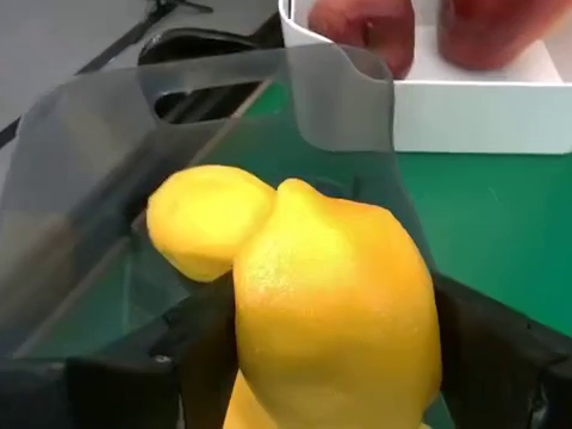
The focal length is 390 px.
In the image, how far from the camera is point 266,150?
0.223m

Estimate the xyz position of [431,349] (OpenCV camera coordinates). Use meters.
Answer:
(0.032, 0.029, 0.082)

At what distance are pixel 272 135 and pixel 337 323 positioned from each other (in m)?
0.155

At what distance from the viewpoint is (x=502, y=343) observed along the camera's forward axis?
63 mm

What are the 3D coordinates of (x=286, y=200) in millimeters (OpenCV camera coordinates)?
(0, -3, 97)

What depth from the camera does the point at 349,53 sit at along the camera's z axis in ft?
0.564

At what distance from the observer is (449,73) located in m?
0.266

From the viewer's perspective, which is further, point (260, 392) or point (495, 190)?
point (495, 190)

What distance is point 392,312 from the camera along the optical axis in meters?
0.080

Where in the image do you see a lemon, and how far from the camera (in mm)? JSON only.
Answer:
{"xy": [331, 311], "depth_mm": 79}

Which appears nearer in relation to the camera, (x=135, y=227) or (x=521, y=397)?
(x=521, y=397)

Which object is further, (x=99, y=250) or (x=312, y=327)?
(x=99, y=250)

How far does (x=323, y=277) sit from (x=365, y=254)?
11mm

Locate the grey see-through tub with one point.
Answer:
[94,204]

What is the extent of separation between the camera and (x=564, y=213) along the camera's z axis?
215 millimetres

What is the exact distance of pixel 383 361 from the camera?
8.0 centimetres

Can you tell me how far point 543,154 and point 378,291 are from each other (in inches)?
8.65

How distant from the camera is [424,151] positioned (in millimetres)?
242

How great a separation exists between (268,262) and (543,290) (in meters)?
0.174
